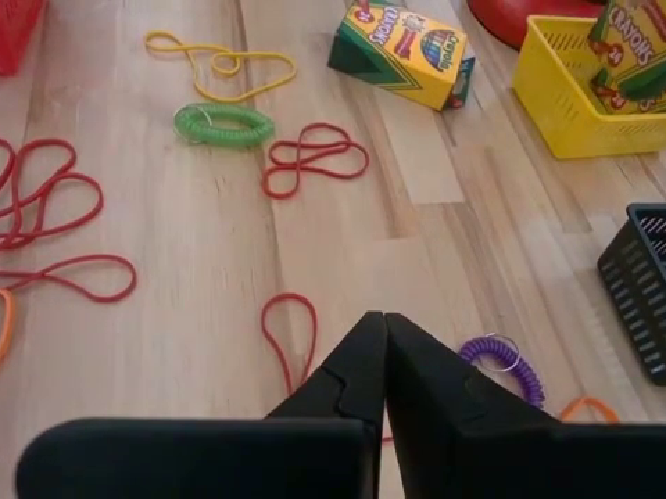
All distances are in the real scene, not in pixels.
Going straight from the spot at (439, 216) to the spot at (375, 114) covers 98mm.
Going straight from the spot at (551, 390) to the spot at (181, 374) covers 203mm.
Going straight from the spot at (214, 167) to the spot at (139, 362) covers 127mm.
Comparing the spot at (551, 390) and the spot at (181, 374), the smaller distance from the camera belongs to the spot at (181, 374).
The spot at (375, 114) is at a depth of 339mm.
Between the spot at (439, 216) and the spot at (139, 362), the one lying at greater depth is the spot at (439, 216).
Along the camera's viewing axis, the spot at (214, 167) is 285mm out.
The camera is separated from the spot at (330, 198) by 290mm.
